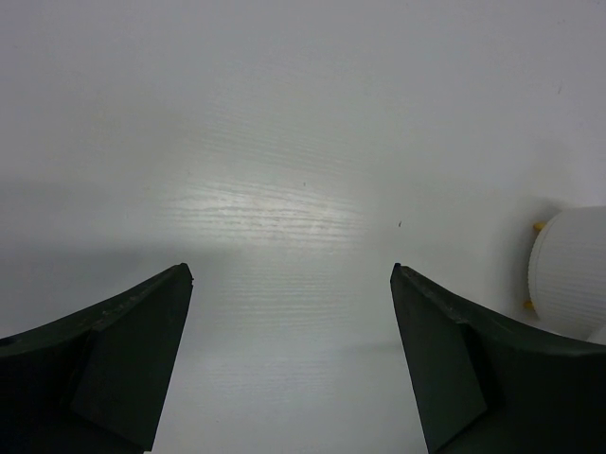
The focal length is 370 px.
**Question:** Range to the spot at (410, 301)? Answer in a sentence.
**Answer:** The photo places the spot at (410, 301) at a depth of 12.4 centimeters.

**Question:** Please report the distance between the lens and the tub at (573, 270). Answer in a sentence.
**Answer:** The tub at (573, 270) lies at roughly 34.7 centimeters from the camera.

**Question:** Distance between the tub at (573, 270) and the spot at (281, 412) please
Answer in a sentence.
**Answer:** Measured in 3D, the distance from the tub at (573, 270) to the spot at (281, 412) is 29.7 centimeters.

